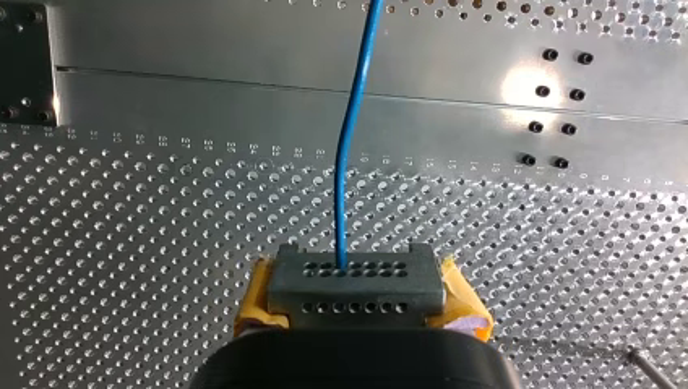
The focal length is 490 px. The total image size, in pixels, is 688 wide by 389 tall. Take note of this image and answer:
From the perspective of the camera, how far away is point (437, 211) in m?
0.455

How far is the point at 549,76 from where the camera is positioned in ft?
1.374

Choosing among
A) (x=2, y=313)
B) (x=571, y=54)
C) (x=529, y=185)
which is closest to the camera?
(x=571, y=54)

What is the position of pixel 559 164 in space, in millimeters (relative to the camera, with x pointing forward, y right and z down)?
(438, 190, -39)

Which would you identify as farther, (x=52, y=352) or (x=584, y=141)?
(x=52, y=352)

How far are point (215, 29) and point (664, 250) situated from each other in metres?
0.458

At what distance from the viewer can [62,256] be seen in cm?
46.8

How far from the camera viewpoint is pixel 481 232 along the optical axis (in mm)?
463

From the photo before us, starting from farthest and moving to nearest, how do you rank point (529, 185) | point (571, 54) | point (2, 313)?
point (2, 313) → point (529, 185) → point (571, 54)

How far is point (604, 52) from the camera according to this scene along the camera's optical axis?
41.3 centimetres

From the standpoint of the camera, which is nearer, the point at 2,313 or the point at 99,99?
the point at 99,99

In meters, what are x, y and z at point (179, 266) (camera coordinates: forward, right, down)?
(0.471, -0.161, 0.056)

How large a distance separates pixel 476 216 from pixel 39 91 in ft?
1.308

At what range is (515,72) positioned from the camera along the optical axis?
0.417m

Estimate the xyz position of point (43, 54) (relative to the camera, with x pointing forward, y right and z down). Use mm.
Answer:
(407, -252, -128)

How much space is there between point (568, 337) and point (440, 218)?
0.189 metres

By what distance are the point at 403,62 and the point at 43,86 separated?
0.306 metres

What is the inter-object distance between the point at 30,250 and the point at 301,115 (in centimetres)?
29.0

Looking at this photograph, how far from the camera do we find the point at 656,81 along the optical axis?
420mm

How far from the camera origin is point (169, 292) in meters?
0.480

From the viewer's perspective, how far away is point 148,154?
43.8 centimetres

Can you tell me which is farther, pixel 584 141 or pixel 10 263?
pixel 10 263

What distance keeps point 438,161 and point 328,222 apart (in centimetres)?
11.6
